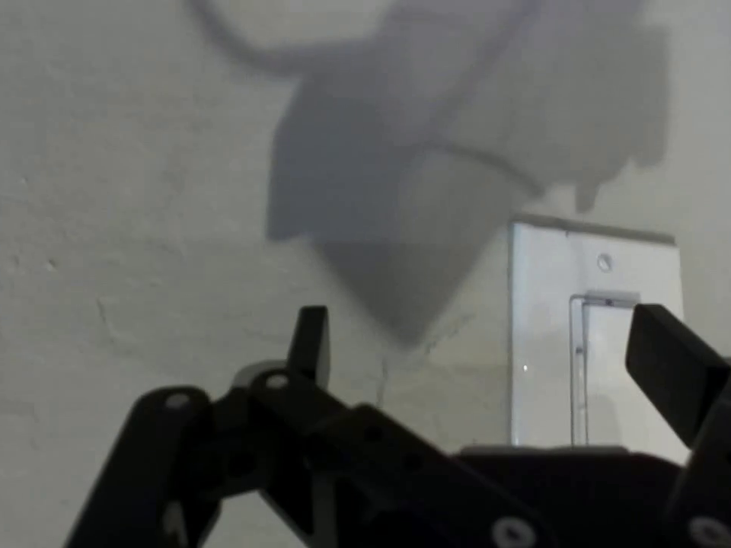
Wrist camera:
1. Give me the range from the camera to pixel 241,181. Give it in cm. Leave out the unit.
20.1
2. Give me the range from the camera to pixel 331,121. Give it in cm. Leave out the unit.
21.4
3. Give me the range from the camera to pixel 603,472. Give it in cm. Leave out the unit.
9.1
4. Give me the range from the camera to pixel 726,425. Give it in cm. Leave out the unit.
9.3
